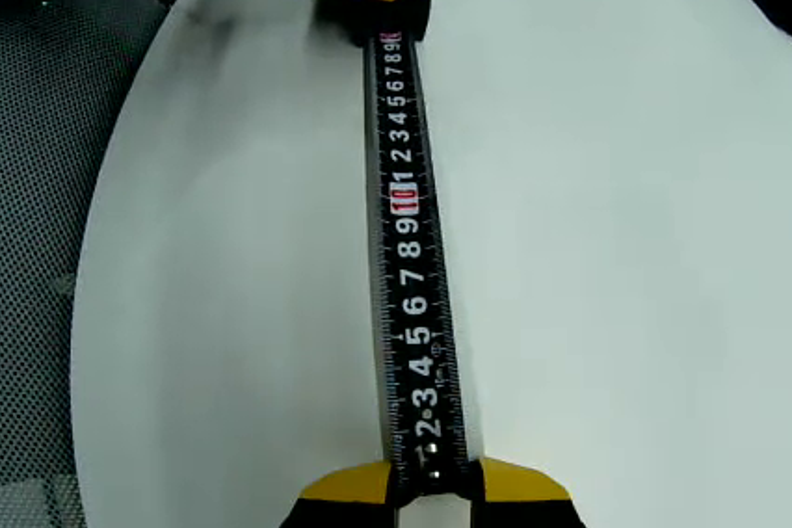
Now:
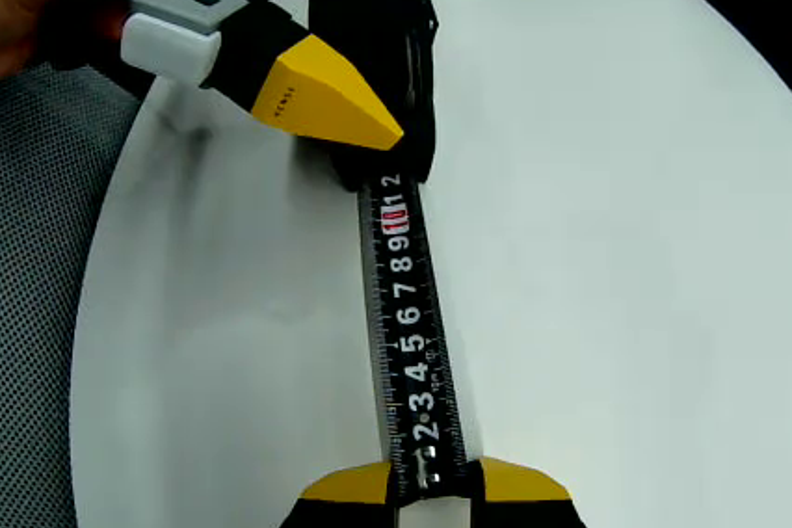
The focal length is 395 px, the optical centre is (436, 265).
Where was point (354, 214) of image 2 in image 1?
[361, 71]
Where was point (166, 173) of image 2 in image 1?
[191, 59]
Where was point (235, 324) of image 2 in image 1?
[248, 157]
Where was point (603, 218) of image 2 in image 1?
[579, 84]
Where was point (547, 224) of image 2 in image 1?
[529, 83]
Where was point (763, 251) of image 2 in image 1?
[735, 135]
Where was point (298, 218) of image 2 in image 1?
[312, 76]
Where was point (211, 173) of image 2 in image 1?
[235, 51]
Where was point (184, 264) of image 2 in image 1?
[206, 118]
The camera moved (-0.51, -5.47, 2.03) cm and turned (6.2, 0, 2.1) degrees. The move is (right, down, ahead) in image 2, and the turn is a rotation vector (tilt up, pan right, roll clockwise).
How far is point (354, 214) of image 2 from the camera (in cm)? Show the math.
Match in image 1: (361, 71)
Lens distortion: too large to triangulate
Estimated depth ≈ 17.0 cm
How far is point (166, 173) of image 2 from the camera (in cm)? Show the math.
Match in image 1: (191, 59)
Lens distortion: too large to triangulate
Estimated depth ≈ 18.7 cm
